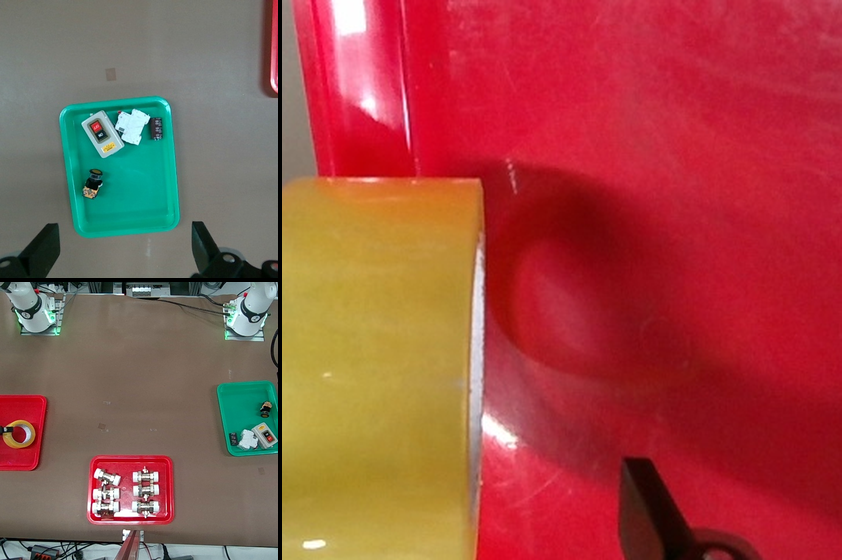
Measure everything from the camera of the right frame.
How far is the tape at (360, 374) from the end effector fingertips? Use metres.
about 0.06 m

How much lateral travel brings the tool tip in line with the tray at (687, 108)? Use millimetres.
58 mm to the right

